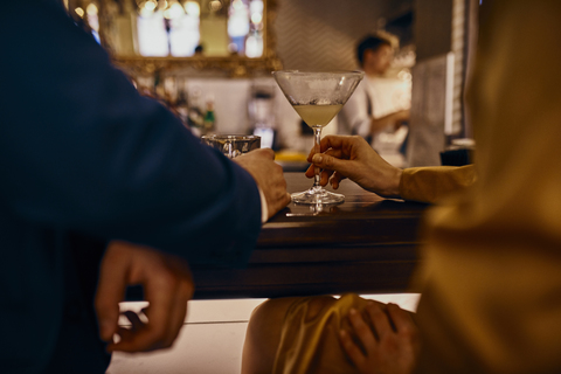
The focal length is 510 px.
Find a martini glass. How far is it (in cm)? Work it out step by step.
Pixel: (317, 113)
Edge pixels: (317, 71), (317, 205)
Span in the image = 205 − 71 = 134 px
True span ≈ 17.0 cm
Depth = focal length × true span / span in the image = 510 × 17.0 / 134 = 64.7 cm
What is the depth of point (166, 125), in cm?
39.8
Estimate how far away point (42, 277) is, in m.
0.407
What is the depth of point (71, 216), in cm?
37.6
